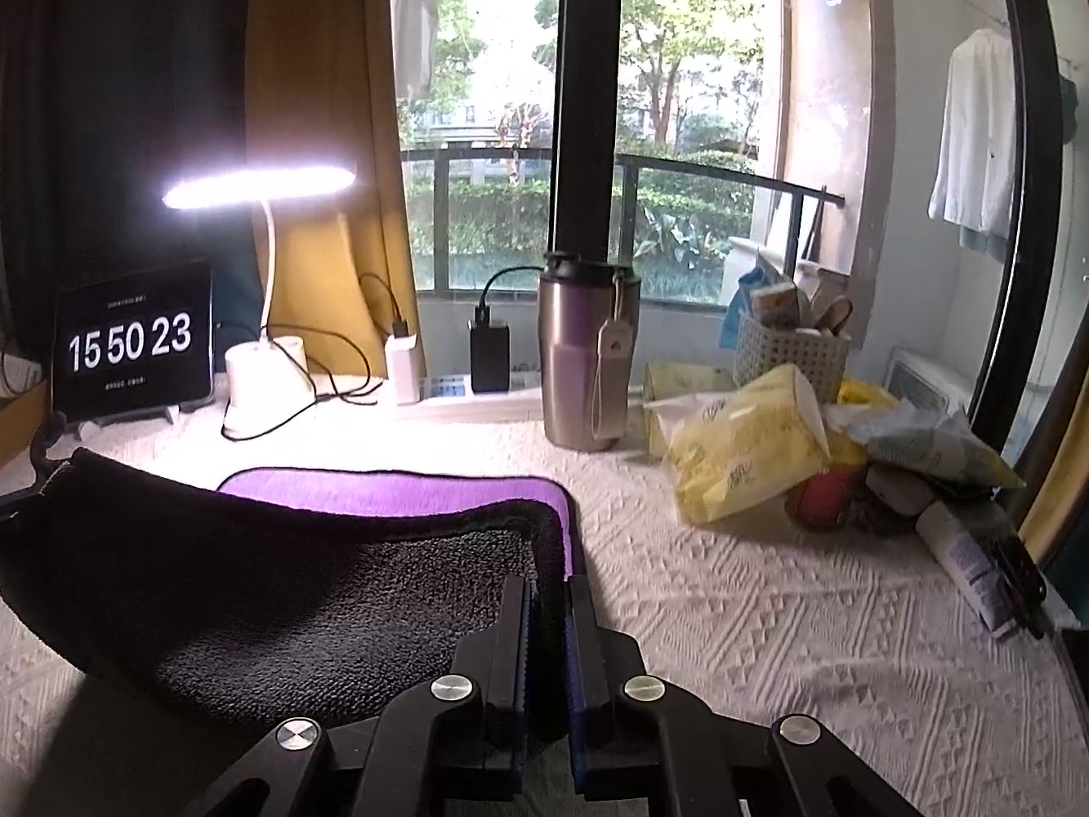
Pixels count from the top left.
**Question:** With col = 1 - int(2 * x / width), which index would the tube get, column 1 or column 0?
**Answer:** column 0

**Question:** To shrink the gap between the steel tumbler and the tube, which way in the picture should the steel tumbler be slid, right or left?
**Answer:** right

